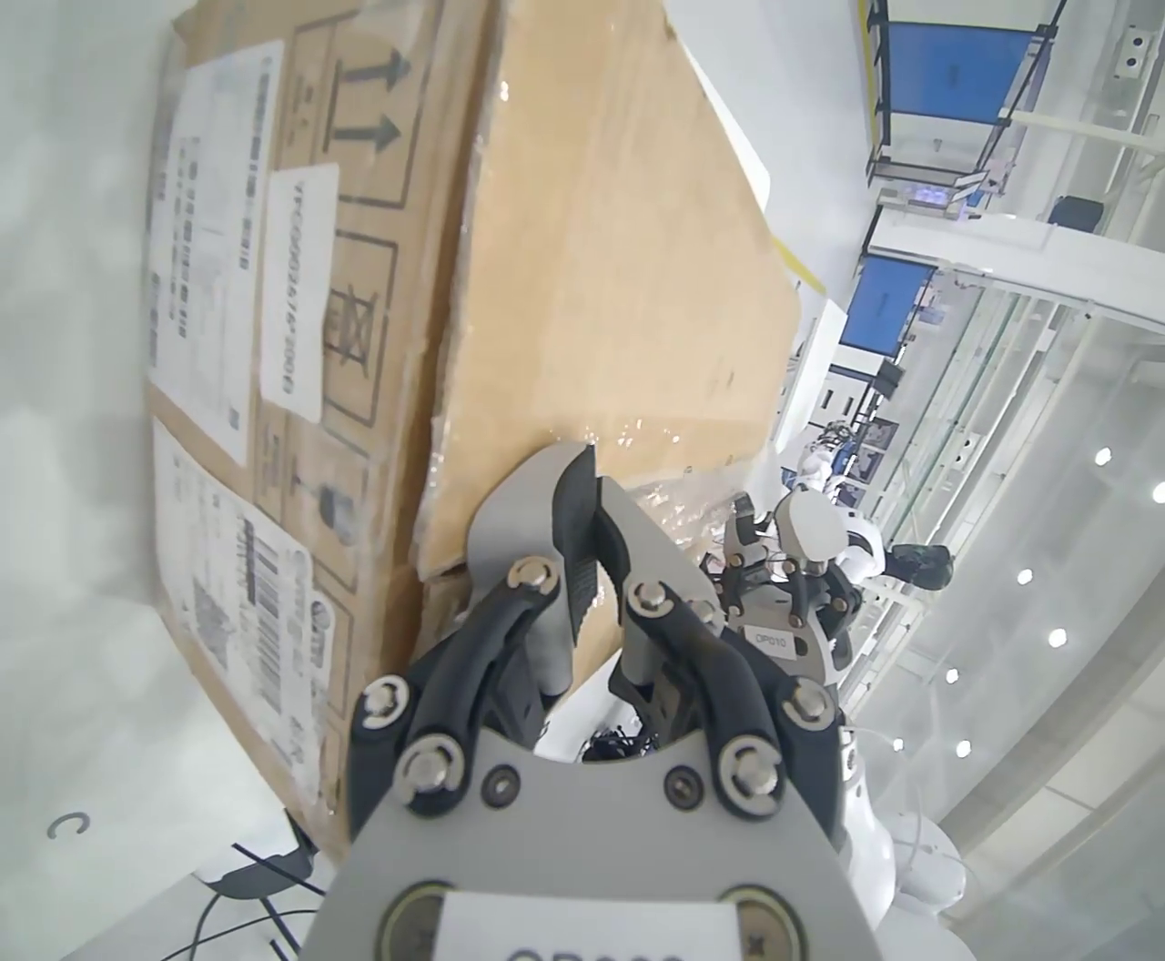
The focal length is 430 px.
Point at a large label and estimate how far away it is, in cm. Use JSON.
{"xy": [212, 181], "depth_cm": 10.5}
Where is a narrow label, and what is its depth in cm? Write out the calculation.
Position in the image: (301, 198)
Endpoints: (287, 408), (304, 167)
Size in the image = sqrt((304 - 287)^2 + (408 - 167)^2) = 242 px
Actual size: about 5.0 cm
Depth = focal length * actual size / size in the image = 430 * 5.0 / 242 = 8.9 cm
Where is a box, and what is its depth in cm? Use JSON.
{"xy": [442, 238], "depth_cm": 6.7}
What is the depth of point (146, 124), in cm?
12.8
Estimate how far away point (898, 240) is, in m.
4.96
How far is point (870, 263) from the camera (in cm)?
542.8
